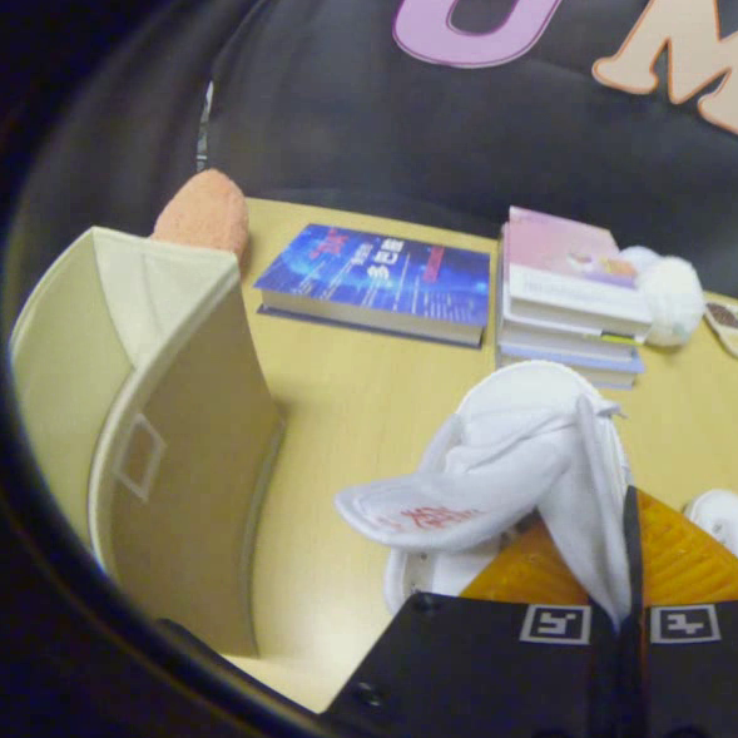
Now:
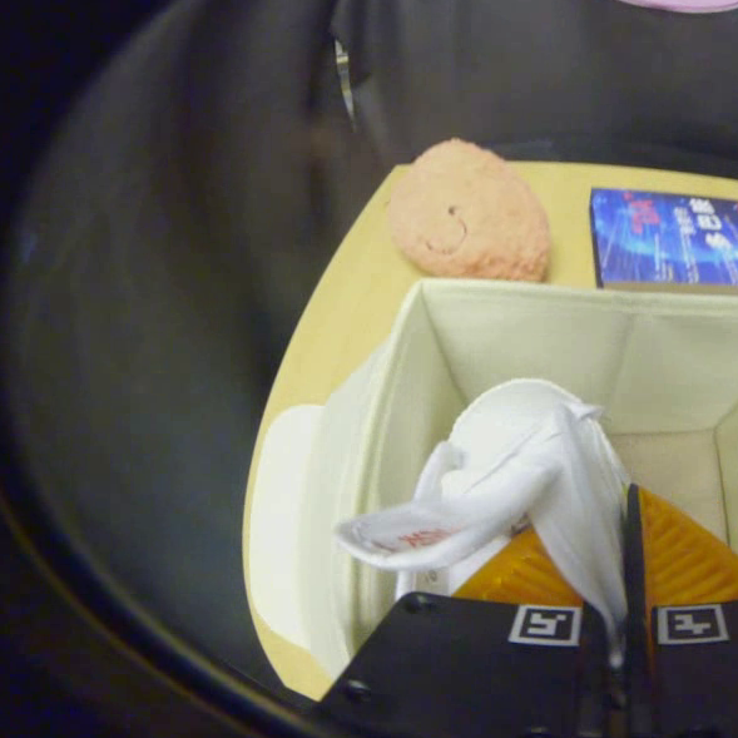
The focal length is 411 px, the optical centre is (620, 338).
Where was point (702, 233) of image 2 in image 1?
[368, 264]
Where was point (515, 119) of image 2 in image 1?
[314, 168]
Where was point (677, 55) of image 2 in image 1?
[446, 114]
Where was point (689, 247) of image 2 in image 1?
[345, 273]
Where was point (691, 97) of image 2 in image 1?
[454, 154]
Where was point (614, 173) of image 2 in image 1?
[358, 219]
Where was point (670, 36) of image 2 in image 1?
[444, 96]
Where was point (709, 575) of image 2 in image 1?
on the gripper
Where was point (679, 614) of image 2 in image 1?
on the gripper
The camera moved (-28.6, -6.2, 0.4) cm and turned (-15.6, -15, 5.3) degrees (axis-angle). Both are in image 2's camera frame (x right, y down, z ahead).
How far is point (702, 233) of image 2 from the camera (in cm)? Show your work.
In image 1: (368, 264)
Lens distortion: too large to triangulate
Estimated depth ≈ 43.2 cm
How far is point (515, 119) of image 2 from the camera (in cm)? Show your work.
In image 1: (314, 168)
Lens distortion: too large to triangulate
Estimated depth ≈ 54.5 cm
